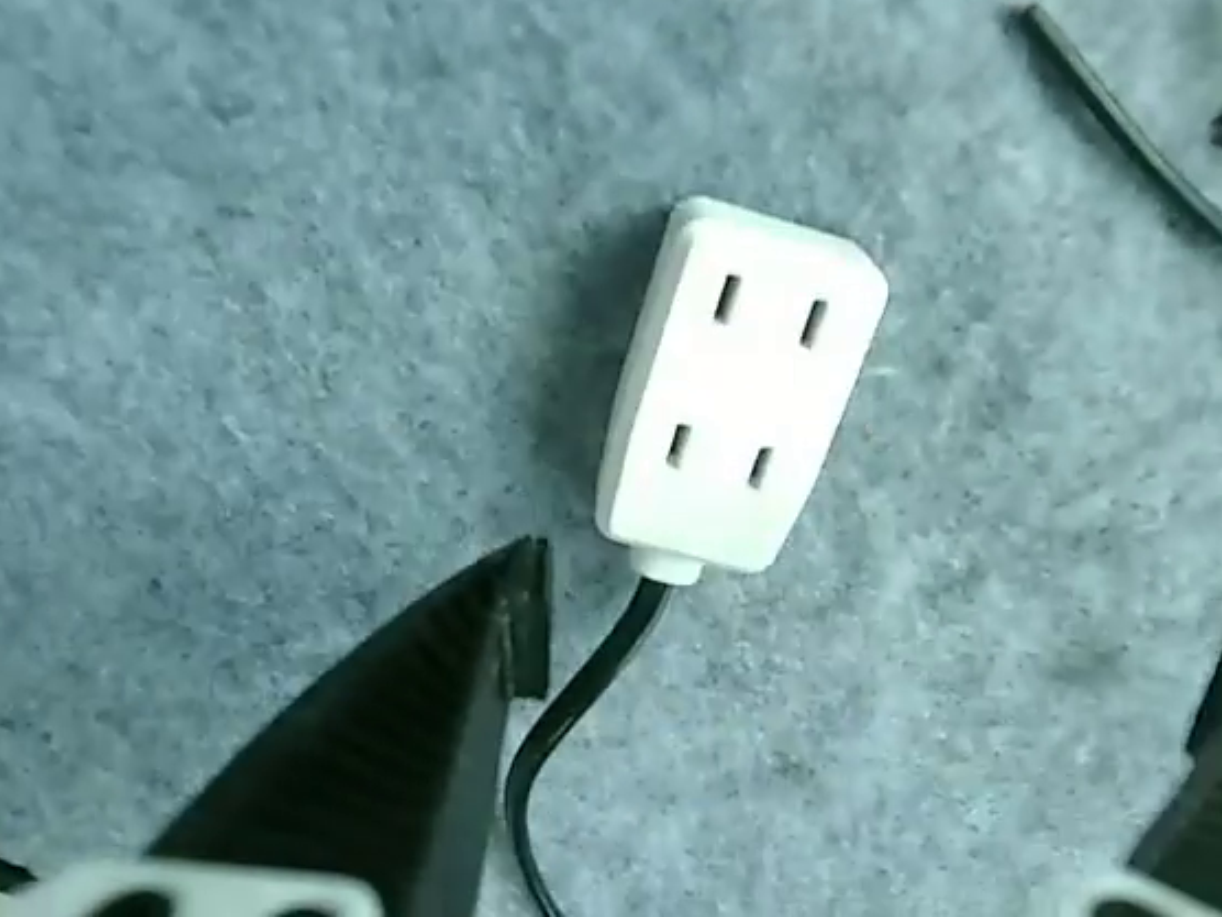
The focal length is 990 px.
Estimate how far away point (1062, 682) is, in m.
0.18
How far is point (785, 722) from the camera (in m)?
0.18
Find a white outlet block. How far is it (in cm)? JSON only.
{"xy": [743, 385], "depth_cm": 13.6}
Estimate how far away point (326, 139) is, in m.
0.14
